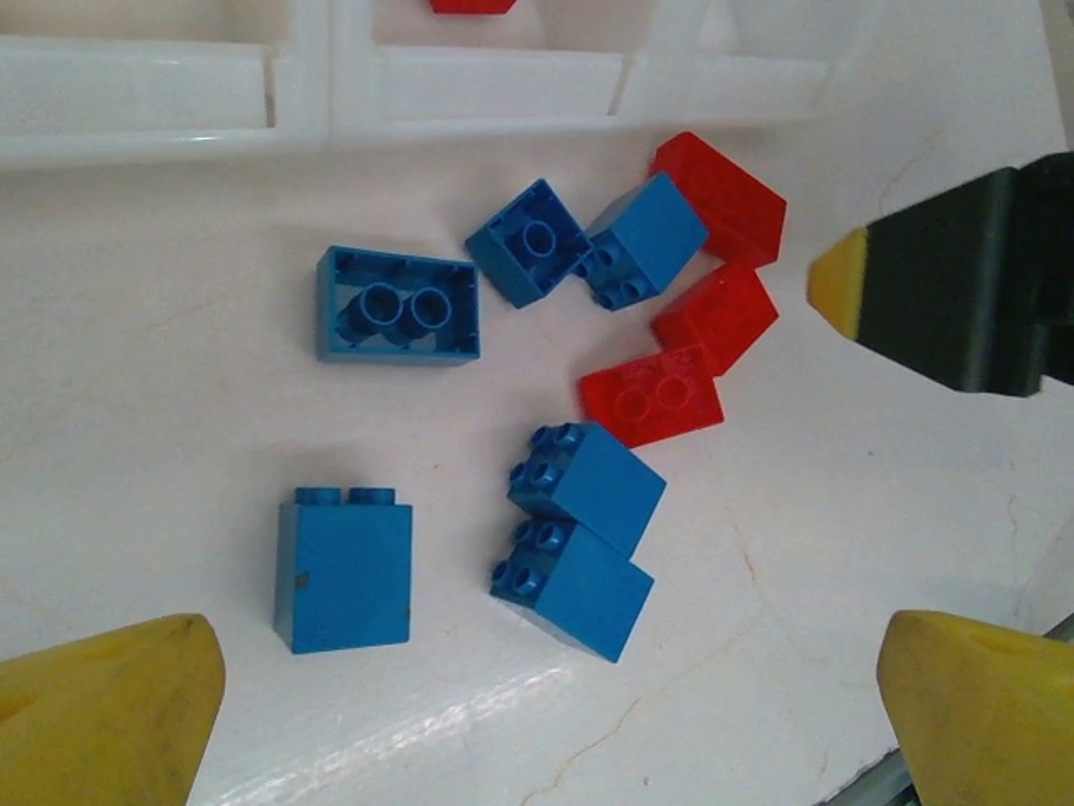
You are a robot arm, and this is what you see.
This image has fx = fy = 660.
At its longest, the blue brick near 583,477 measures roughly 47 mm.
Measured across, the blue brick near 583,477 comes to 33 mm.
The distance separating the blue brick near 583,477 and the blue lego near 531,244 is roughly 86 mm.
